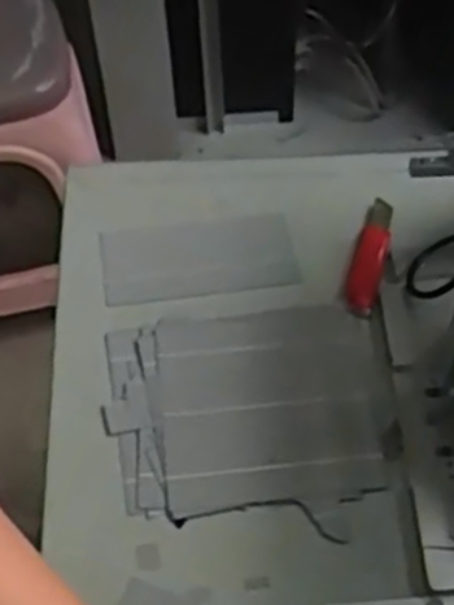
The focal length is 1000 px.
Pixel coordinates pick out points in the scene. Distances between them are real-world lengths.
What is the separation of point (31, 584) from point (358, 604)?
12.97 inches

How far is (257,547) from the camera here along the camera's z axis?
2.180 feet

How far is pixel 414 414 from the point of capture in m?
0.710

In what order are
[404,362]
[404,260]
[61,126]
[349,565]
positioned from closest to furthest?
[349,565] < [404,362] < [404,260] < [61,126]

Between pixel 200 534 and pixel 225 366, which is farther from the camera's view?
pixel 225 366

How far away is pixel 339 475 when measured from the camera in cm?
68.8

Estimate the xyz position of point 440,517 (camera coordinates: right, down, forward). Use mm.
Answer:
(143, 144, 658)

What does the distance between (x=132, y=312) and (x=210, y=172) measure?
0.556 feet

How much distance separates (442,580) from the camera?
0.635 meters

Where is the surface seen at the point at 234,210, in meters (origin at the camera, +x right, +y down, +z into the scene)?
(0.006, -0.076, 0.840)

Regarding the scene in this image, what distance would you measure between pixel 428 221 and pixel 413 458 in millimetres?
220

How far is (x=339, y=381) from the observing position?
730mm

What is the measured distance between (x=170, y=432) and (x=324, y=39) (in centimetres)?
115.0

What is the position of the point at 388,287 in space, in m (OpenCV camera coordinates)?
(0.126, -0.012, 0.776)

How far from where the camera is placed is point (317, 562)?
2.146 feet

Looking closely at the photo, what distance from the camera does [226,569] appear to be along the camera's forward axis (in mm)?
657

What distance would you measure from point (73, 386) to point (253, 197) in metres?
0.229

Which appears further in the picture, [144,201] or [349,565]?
[144,201]

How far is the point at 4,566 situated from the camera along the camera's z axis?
35.8 cm

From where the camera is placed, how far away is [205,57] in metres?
1.675

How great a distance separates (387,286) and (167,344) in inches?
6.95

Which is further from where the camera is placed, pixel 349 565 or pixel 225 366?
pixel 225 366

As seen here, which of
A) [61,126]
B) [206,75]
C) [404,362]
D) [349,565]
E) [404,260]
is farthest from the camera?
[206,75]
